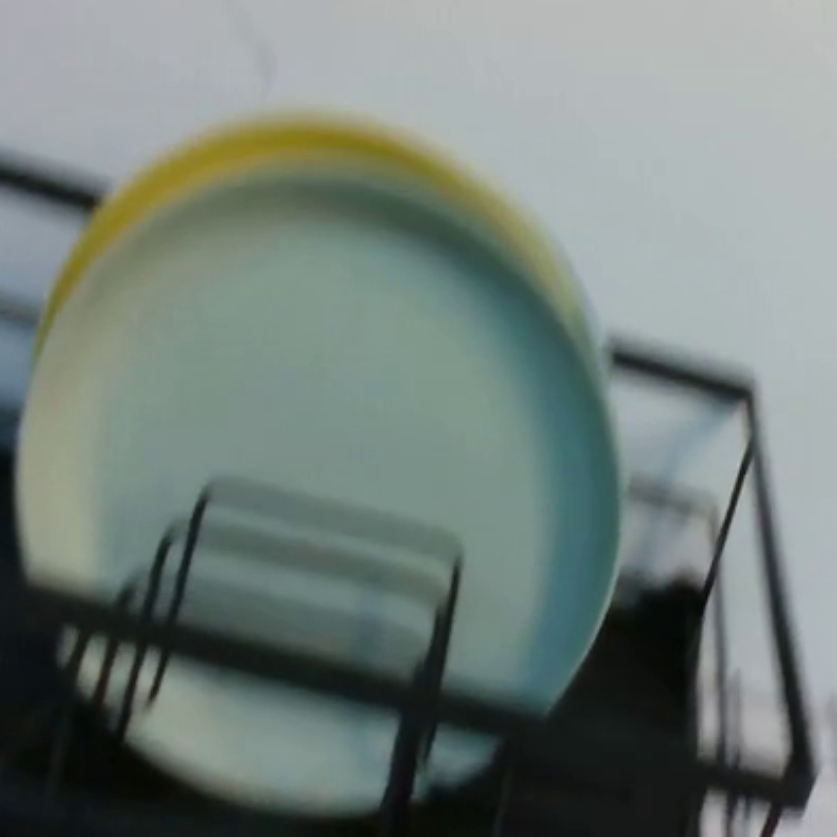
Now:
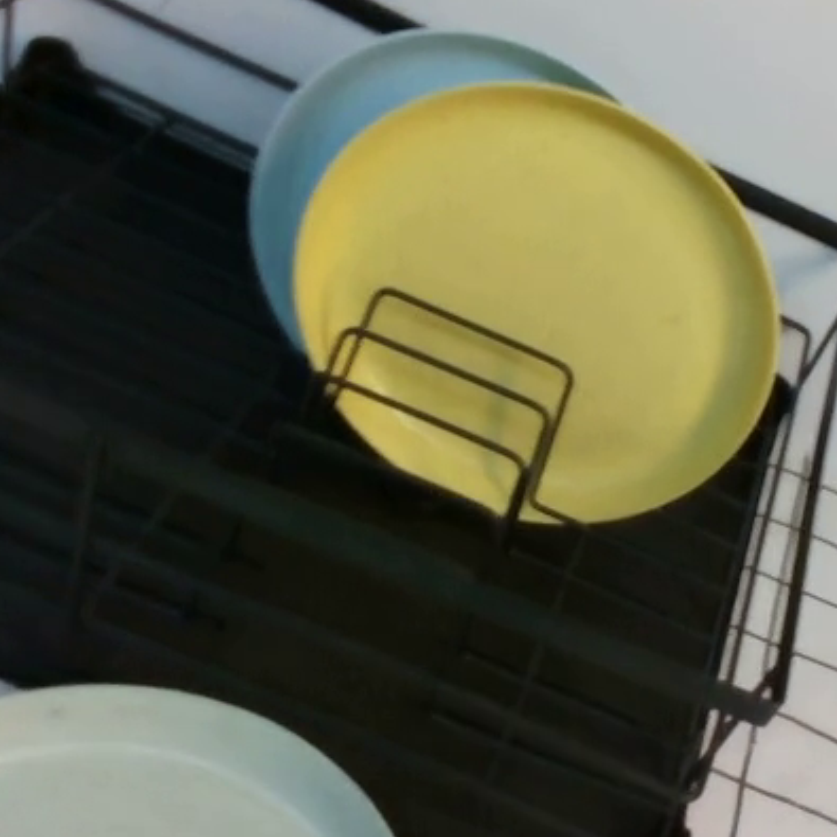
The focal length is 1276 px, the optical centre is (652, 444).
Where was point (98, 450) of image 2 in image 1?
out of view
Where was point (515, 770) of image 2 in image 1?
out of view
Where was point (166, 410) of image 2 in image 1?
out of view
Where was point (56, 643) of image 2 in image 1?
out of view
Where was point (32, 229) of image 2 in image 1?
out of view
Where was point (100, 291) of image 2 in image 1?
out of view
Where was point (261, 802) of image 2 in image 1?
out of view
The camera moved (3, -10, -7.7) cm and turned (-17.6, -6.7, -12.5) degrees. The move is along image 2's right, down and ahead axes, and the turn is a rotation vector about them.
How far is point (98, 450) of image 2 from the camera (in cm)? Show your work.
In image 1: out of view, so can't triangulate
Depth by eye ≈ 39.5 cm
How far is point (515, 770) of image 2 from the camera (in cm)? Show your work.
In image 1: out of view, so can't triangulate
Depth by eye ≈ 46.1 cm
